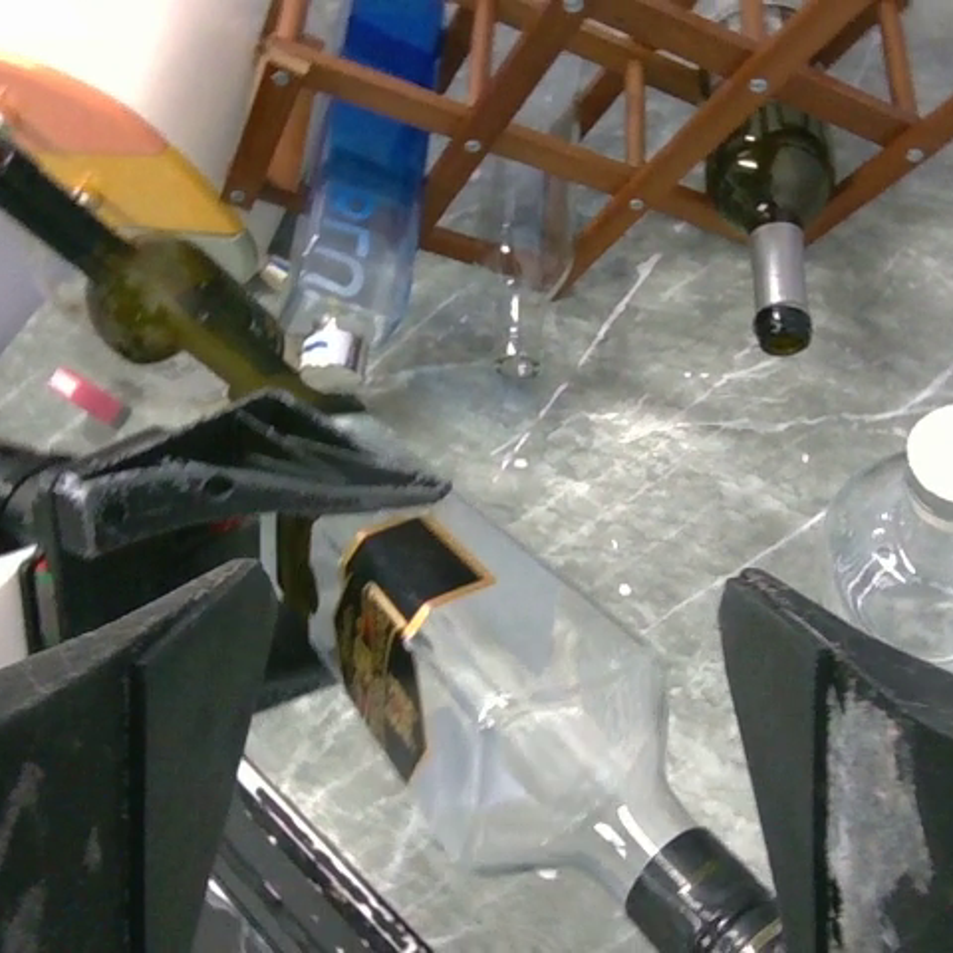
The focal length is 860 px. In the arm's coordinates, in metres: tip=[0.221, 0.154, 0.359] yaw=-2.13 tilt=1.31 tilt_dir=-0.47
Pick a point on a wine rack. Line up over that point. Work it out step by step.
Wine rack: pixel (648, 40)
Spot straight below the gripper: (619, 684)
Gap right in the picture ≈ 0.013 m
Gap up in the picture ≈ 0.317 m
Picture right, in the arm's axes = (cos(yaw), sin(yaw)) = (cos(-2.13), sin(-2.13)) = (-0.531, -0.848)
Picture up, in the arm's axes = (-sin(yaw), cos(yaw)) = (0.848, -0.531)
Move = gap right · picture right + gap up · picture up = 0.013 · (-0.531, -0.848) + 0.317 · (0.848, -0.531) = (0.262, -0.179) m
Target = tip + move = (0.221, 0.154) + (0.262, -0.179) = (0.483, -0.025) m
Distance to move = √(0.262² + (-0.179)²) = 0.317 m
Lined up before moving (within 0.02 m)? 0.317 ≥ 0.02, so no
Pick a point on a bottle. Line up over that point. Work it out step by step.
Bottle: pixel (952, 556)
Spot straight below the gripper: (619, 684)
Gap right in the picture ≈ 0.100 m
Gap up in the picture ≈ 0.050 m
Picture right, in the arm's axes = (cos(yaw), sin(yaw)) = (cos(-2.13), sin(-2.13)) = (-0.531, -0.848)
Picture up, in the arm's axes = (-sin(yaw), cos(yaw)) = (0.848, -0.531)
Move = gap right · picture right + gap up · picture up = 0.100 · (-0.531, -0.848) + 0.050 · (0.848, -0.531) = (-0.011, -0.111) m
Target = tip + move = (0.221, 0.154) + (-0.011, -0.111) = (0.210, 0.043) m
Distance to move = √((-0.011)² + (-0.111)²) = 0.112 m
Lined up before moving (within 0.02 m)? 0.112 ≥ 0.02, so no
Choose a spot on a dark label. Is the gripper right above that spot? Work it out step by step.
Dark label: pixel (408, 566)
Spot straight below the gripper: (619, 684)
Gap right in the picture ≈ -0.064 m
Gap up in the picture ≈ 0.039 m
Picture right, in the arm's axes = (cos(yaw), sin(yaw)) = (cos(-2.13), sin(-2.13)) = (-0.531, -0.848)
Picture up, in the arm's axes = (-sin(yaw), cos(yaw)) = (0.848, -0.531)
Move = gap right · picture right + gap up · picture up = -0.064 · (-0.531, -0.848) + 0.039 · (0.848, -0.531) = (0.067, 0.034) m
Target = tip + move = (0.221, 0.154) + (0.067, 0.034) = (0.288, 0.188) m
Distance to move = √(0.067² + 0.034²) = 0.075 m
Lined up (within 0.02 m)? 0.075 ≥ 0.02, so no
